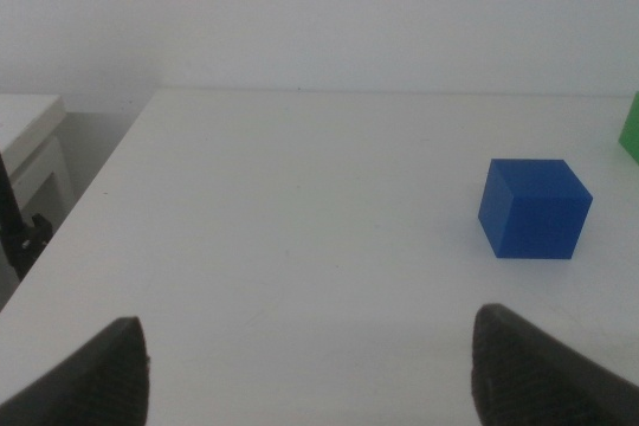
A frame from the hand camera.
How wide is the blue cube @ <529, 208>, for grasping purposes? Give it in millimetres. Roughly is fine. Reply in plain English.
72 millimetres, roughly.

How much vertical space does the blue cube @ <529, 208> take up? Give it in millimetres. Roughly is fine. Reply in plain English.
It's 52 millimetres tall.

